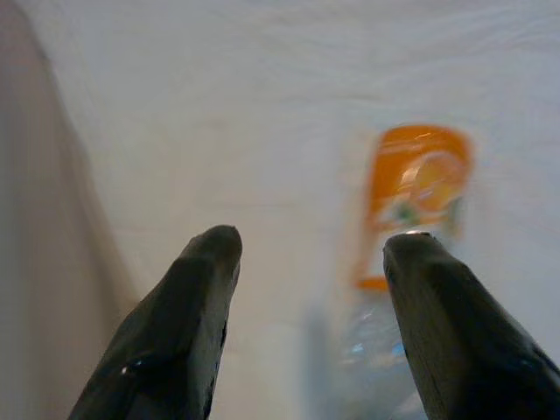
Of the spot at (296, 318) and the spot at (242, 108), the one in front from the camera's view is the spot at (296, 318).
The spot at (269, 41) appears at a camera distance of 0.379 metres.
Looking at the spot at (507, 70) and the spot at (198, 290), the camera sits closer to the spot at (198, 290).
